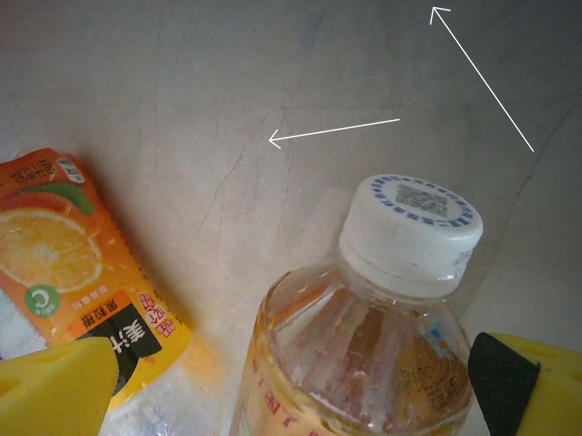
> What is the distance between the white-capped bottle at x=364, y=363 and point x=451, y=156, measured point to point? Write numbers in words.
sixty-five millimetres
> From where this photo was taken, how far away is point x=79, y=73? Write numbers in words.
one hundred seventy-one millimetres
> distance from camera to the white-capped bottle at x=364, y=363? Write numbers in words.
eighty-five millimetres
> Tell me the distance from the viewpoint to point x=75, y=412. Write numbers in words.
seventy-seven millimetres
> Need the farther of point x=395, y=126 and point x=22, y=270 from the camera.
point x=22, y=270
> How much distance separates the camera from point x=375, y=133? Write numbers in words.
one hundred fifteen millimetres
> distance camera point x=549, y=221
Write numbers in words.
one hundred one millimetres
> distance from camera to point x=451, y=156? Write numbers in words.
one hundred six millimetres
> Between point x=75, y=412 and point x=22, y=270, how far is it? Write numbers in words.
one hundred eight millimetres
